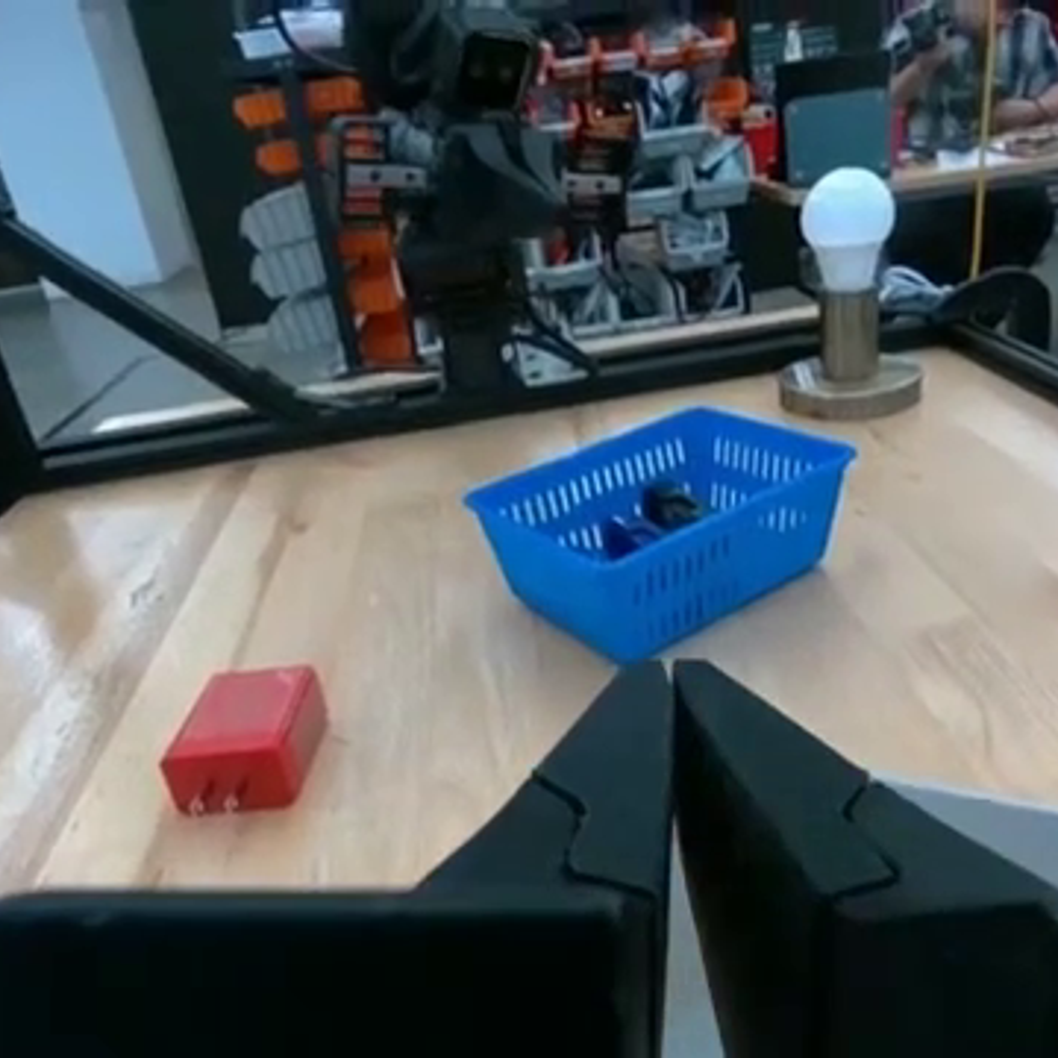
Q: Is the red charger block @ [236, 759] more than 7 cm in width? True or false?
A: False.
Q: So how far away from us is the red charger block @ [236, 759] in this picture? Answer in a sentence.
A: The red charger block @ [236, 759] sits about 34.0 cm away.
